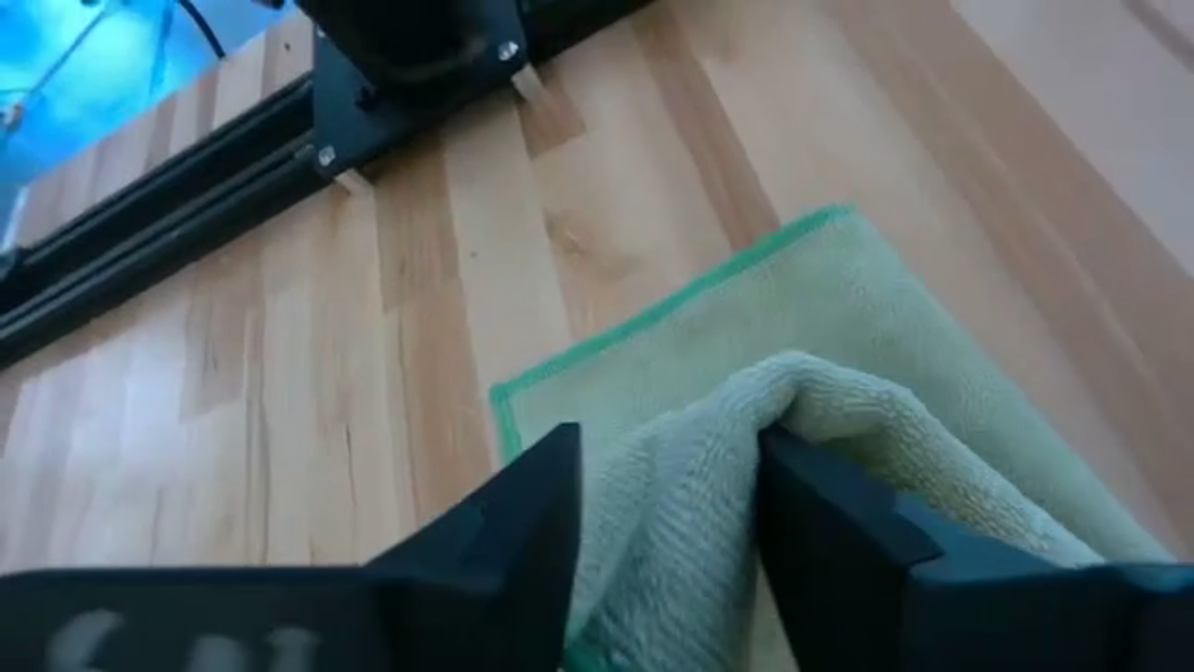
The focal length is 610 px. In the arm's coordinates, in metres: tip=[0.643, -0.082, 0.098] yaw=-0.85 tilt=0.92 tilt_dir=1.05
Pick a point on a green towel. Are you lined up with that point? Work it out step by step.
Green towel: pixel (691, 465)
Spot straight below the gripper: (658, 447)
Gap right in the picture ~ 0.008 m
Gap up in the picture ~ -0.007 m
Picture right, in the arm's axes = (cos(yaw), sin(yaw)) = (cos(-0.85), sin(-0.85)) = (0.660, -0.751)
Picture up, in the arm's axes = (-sin(yaw), cos(yaw)) = (0.751, 0.660)
Move = gap right * picture right + gap up * picture up = 0.008 * (0.660, -0.751) + (-0.007) * (0.751, 0.660) = (0.000, -0.011) m
Goal = tip + move = (0.643, -0.082) + (0.000, -0.011) = (0.643, -0.093) m
Length of the move = sqrt(0.000**2 + (-0.011)**2) = 0.011 m
Lined up (within 0.02 m)? 0.011 < 0.02, so yes
